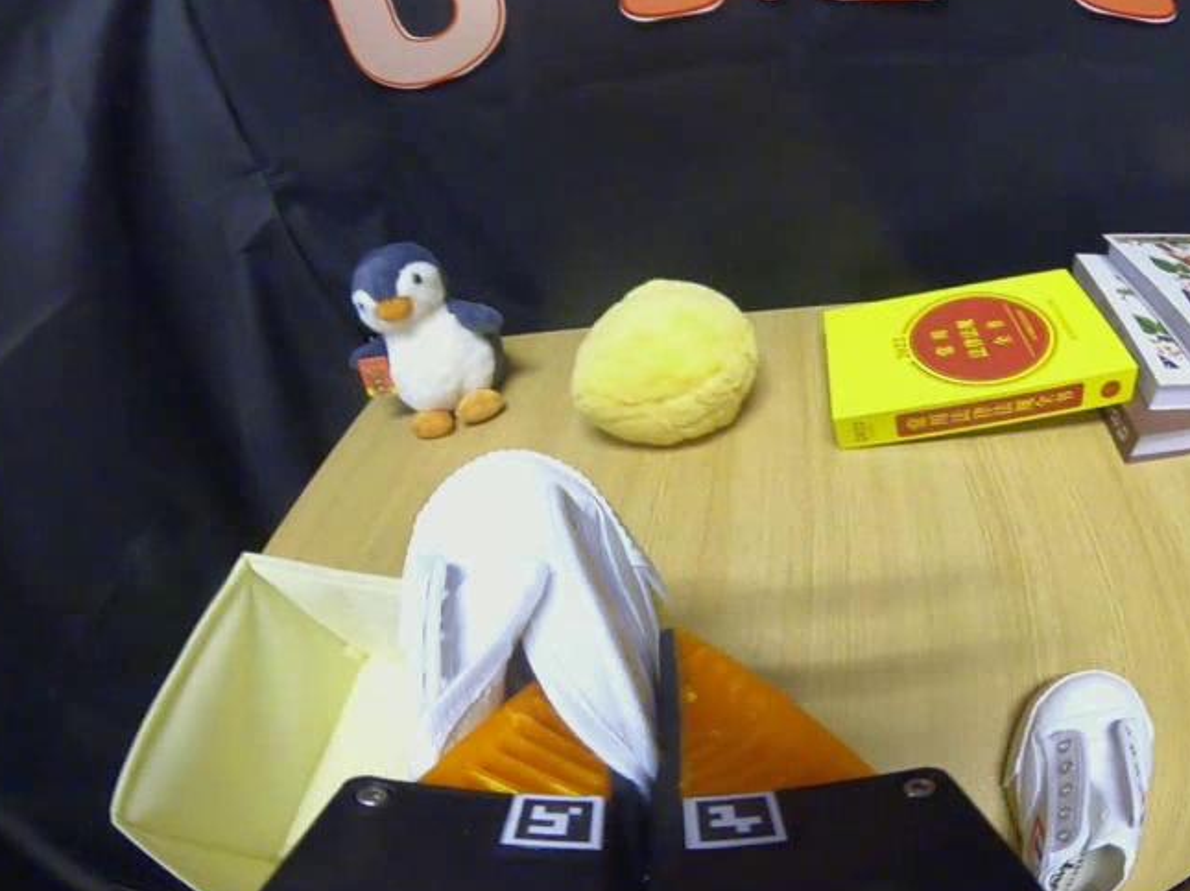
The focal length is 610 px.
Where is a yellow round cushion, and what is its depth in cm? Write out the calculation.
Position in the image: (668, 347)
Endpoints: (581, 342), (751, 384)
Size in pixels = √((751 - 581)² + (384 - 342)²) = 175 px
Actual size ≈ 14.7 cm
Distance from the camera = focal length × actual size / size in pixels = 610 × 14.7 / 175 = 51.2 cm
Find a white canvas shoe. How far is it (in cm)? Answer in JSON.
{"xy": [1087, 735], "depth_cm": 20.2}
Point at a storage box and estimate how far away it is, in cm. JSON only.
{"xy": [283, 716], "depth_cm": 28.4}
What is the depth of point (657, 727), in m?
0.097
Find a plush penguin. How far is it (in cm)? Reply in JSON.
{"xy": [440, 347], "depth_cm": 58.3}
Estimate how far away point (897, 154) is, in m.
0.581
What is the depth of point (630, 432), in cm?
50.1
